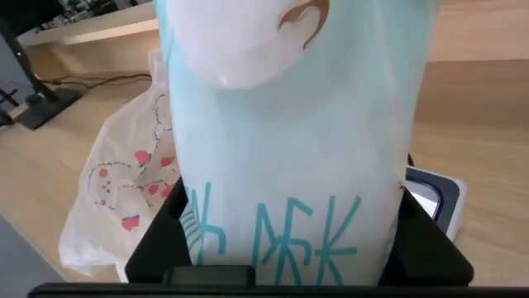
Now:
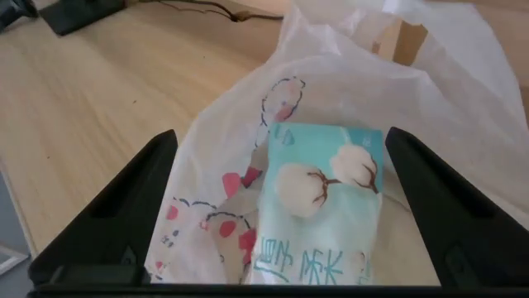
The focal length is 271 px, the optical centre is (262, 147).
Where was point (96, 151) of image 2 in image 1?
[68, 182]
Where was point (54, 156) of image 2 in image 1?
[41, 194]
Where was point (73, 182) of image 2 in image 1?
[55, 201]
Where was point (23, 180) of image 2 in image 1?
[22, 213]
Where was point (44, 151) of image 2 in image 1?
[34, 194]
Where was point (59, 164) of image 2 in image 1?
[45, 196]
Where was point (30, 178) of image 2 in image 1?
[27, 210]
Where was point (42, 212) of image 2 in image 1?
[38, 222]
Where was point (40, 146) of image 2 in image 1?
[31, 193]
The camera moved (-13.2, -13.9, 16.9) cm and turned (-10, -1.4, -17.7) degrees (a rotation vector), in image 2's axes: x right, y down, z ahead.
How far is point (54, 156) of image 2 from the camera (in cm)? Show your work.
Match in image 1: (41, 194)
Lens distortion: small
Corrected for the turn = (41, 194) rotated by (10, 1.4, 17.7) degrees = (54, 79)
Shift in y = 79 − 156 = -77 px
Pixels from centre = 79 − 147 = -68 px
Depth = (focal length × move down − pixels from centre × move ahead) / shift = (271 × (-13.9) − (-68) × 16.9) / (-77) = (-3766.9 − (-1149.2)) / (-77) = -2617.7 / (-77) = 34.0 cm
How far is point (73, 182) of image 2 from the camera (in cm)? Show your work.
Match in image 1: (55, 201)
Lens distortion: small
Corrected for the turn = (55, 201) rotated by (10, 1.4, 17.7) degrees = (66, 90)
Shift in y = 90 − 182 = -92 px
Pixels from centre = 90 − 147 = -57 px
Depth = (focal length × move down − pixels from centre × move ahead) / shift = (271 × (-13.9) − (-57) × 16.9) / (-92) = (-3766.9 − (-963.3)) / (-92) = -2803.6 / (-92) = 30.5 cm
